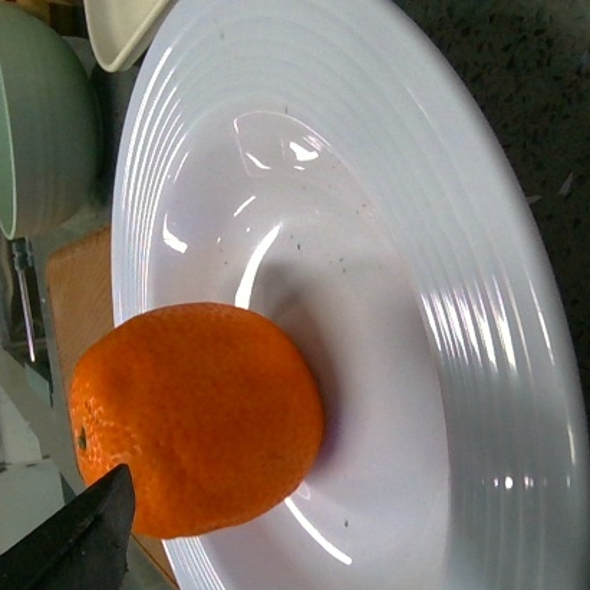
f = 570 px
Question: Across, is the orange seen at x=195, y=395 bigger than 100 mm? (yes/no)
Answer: no

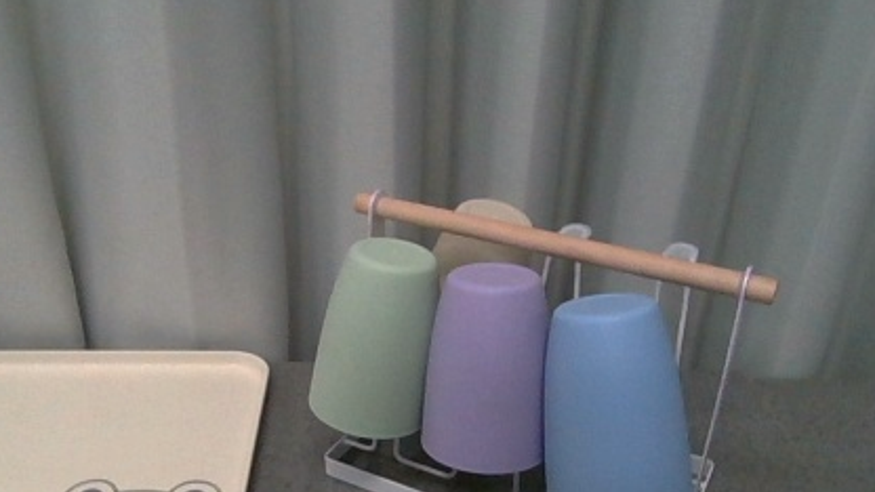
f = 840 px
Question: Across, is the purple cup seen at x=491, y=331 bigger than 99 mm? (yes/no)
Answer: no

